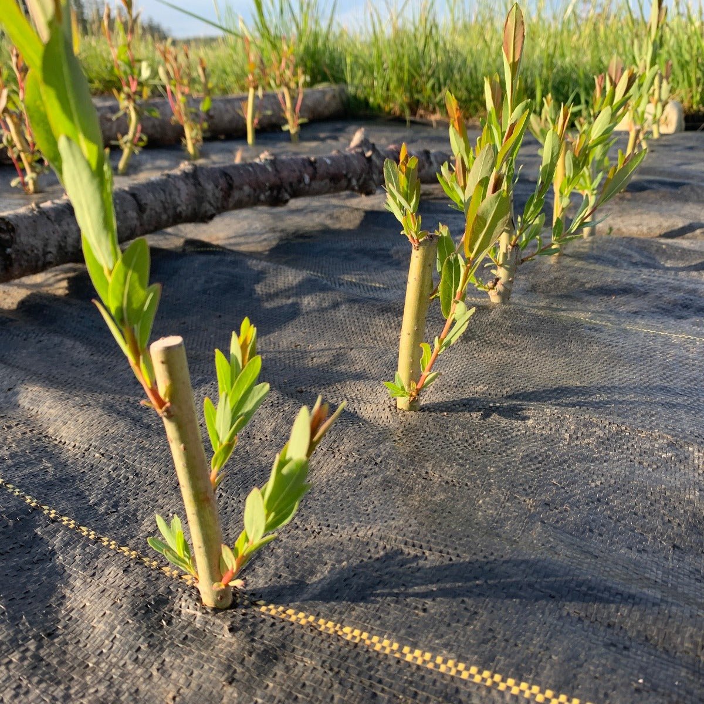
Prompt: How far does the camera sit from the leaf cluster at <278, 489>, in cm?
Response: Roughly 40.8 cm from the viewpoint.

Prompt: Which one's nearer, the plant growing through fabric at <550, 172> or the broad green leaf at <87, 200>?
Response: The nearer one is the broad green leaf.

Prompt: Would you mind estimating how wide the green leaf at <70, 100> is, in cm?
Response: I'd say 1.7 cm.

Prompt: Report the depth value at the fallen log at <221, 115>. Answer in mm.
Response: The camera is 2007 mm from the fallen log at <221, 115>.

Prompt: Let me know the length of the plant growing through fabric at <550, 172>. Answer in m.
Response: 0.229 m.

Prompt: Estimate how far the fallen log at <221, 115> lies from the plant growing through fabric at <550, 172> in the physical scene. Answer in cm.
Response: Straight line: 141.1 cm.

